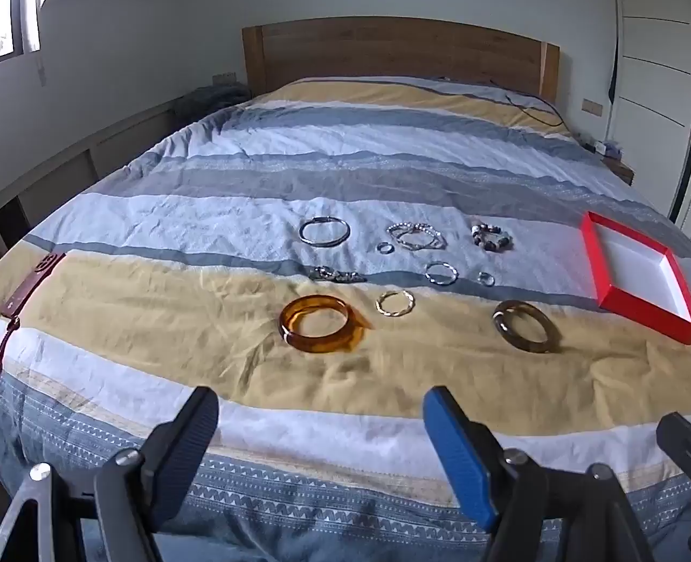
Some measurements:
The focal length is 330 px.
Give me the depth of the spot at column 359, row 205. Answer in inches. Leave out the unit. 20.6
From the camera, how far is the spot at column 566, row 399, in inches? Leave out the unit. 9.7
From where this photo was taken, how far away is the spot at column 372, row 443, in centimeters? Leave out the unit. 22.3
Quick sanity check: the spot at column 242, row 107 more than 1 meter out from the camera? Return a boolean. true
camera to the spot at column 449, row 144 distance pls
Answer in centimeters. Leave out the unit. 83.2
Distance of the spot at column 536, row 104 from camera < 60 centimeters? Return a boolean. false
